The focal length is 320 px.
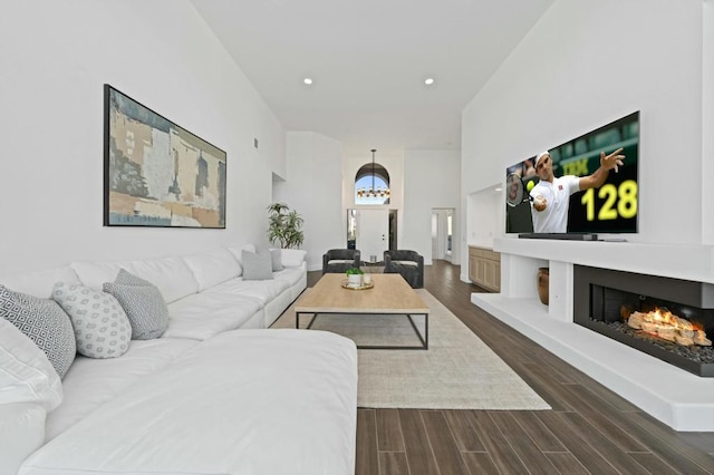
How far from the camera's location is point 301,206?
8.33 metres

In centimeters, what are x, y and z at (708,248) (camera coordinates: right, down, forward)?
(198, 6, 178)

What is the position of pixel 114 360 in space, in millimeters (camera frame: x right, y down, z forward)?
(-1197, 608, 1555)

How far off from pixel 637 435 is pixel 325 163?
7974mm

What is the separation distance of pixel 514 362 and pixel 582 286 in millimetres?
1141

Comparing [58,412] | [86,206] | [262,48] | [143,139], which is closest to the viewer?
[58,412]

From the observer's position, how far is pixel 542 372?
7.88 feet

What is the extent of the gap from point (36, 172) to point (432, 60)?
15.9ft

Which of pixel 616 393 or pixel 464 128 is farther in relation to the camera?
pixel 464 128

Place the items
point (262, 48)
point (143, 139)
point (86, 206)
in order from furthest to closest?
point (262, 48)
point (143, 139)
point (86, 206)

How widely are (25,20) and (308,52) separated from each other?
11.1 ft

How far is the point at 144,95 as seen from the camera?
112 inches

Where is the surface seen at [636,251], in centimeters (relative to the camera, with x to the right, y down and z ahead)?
(202, 10, 228)

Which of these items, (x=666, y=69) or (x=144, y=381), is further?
(x=666, y=69)

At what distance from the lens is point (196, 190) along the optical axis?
3799mm

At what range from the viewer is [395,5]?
3660 mm

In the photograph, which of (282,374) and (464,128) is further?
(464,128)

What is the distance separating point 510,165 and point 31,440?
17.3 ft

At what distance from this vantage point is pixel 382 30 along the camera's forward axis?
4.11 metres

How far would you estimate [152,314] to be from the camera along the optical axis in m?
1.91

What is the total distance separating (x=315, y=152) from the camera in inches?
331

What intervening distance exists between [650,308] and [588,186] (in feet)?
3.80

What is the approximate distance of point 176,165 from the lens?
11.0ft
